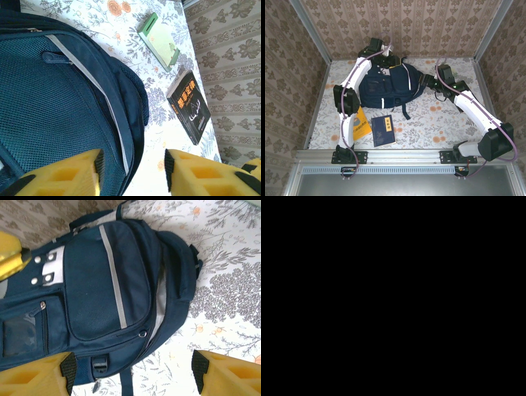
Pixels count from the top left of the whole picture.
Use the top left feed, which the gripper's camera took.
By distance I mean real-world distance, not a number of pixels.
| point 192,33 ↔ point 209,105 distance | 0.32 metres |
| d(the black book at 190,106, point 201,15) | 0.38 metres |
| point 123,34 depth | 0.38 metres |
